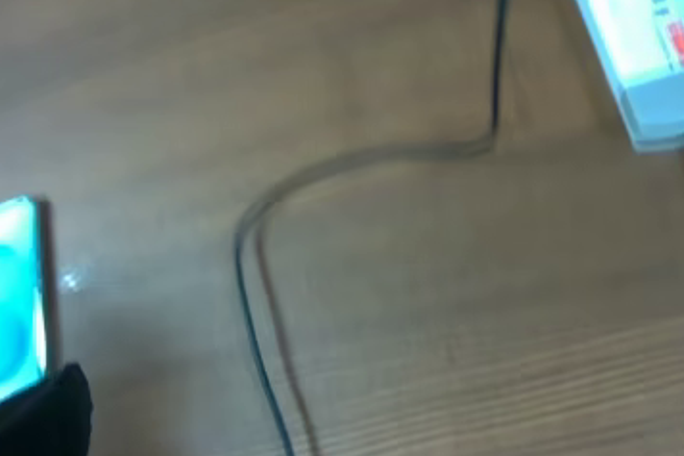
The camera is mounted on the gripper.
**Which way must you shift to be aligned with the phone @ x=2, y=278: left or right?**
Left.

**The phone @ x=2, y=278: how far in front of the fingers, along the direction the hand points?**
Approx. 26.8 centimeters.

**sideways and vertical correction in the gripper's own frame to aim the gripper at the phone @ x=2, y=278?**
25.7 centimeters left and 15.7 centimeters down.

